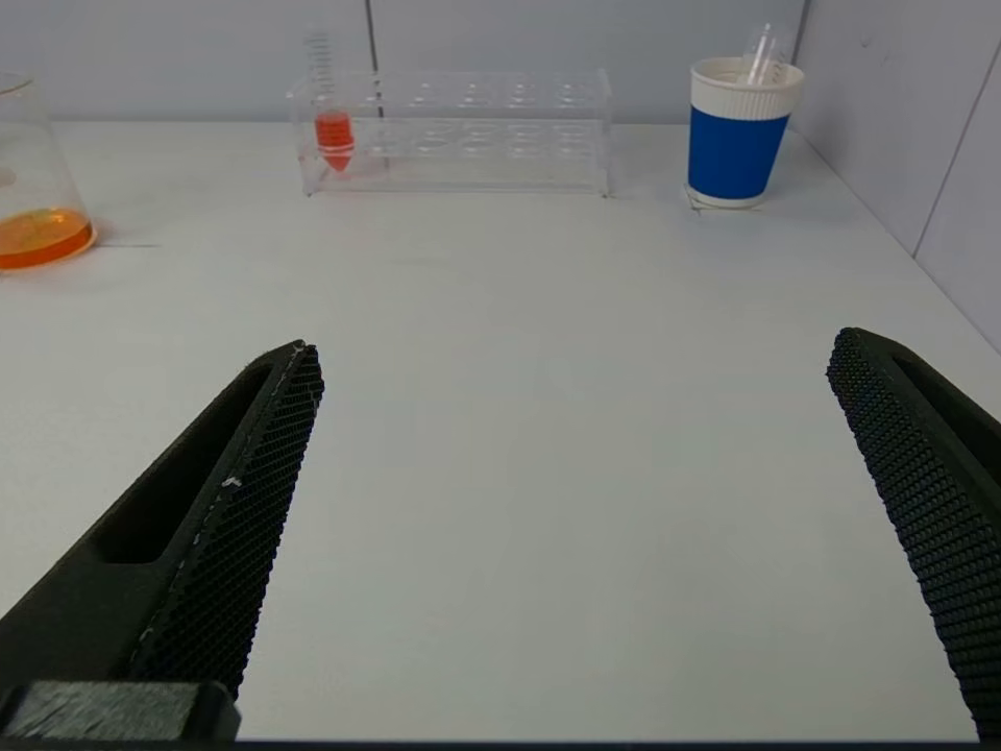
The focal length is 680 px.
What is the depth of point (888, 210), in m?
0.483
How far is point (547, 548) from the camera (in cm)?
26.6
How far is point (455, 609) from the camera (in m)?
0.244
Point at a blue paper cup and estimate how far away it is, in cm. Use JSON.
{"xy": [738, 111], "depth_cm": 45.5}
